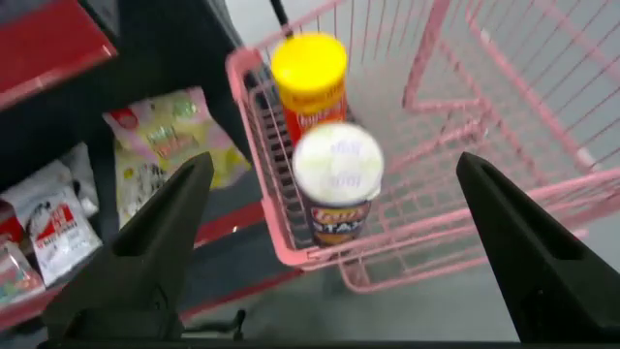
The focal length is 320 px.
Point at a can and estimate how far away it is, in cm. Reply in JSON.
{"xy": [339, 165], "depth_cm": 22.6}
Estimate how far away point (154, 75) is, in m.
0.638
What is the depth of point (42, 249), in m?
0.636
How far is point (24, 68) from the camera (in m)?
0.225
